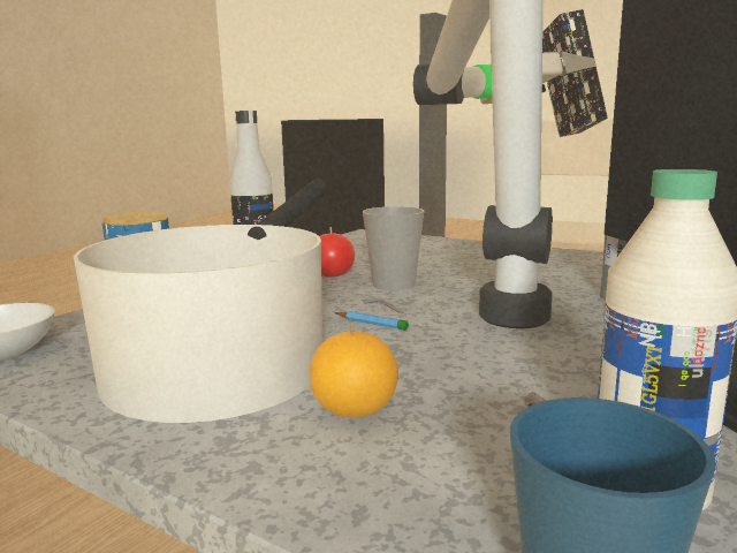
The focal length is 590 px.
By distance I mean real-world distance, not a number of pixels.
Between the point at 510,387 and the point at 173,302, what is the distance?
273mm

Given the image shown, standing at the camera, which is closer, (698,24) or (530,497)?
(530,497)

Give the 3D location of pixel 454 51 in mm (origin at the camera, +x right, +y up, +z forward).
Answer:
(103, 270, 710)

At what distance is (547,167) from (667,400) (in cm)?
214.9

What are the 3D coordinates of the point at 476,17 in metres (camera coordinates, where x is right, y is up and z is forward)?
(0.113, 0.271, 0.622)

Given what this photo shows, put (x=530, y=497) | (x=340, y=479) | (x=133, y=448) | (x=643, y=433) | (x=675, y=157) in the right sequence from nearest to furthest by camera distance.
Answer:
1. (x=530, y=497)
2. (x=643, y=433)
3. (x=340, y=479)
4. (x=133, y=448)
5. (x=675, y=157)

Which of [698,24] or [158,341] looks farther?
[698,24]

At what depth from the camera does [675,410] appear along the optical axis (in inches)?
12.25

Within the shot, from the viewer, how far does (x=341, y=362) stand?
41.5cm

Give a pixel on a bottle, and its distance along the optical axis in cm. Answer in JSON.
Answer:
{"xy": [674, 311], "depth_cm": 29.9}

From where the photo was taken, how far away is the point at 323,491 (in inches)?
13.97

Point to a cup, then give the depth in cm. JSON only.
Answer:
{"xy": [393, 245], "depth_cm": 74.9}

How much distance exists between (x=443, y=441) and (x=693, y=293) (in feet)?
0.619

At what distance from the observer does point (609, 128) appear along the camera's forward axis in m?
2.204

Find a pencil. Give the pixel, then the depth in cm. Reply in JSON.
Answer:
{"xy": [374, 319], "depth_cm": 63.7}

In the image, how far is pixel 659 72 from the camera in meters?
0.568

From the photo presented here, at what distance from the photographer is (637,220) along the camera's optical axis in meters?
0.615

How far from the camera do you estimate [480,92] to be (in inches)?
35.54

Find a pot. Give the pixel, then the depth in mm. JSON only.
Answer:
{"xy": [204, 317], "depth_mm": 420}

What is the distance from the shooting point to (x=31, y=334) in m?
0.560

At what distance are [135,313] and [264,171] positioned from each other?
45.9 cm
